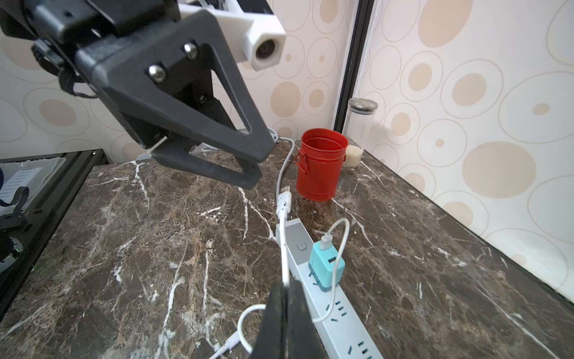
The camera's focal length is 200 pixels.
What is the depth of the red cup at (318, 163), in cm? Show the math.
Real size ≈ 14.9 cm
Edge pixels: (308, 199), (328, 129)
Apparent size = √((328 - 308)² + (199 - 129)²) = 73 px
Distance from the camera = focal length × real size / apparent size = 200 × 14.9 / 73 = 40.8 cm
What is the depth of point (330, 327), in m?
0.224
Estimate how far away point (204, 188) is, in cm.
43.6
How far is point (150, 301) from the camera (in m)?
0.258
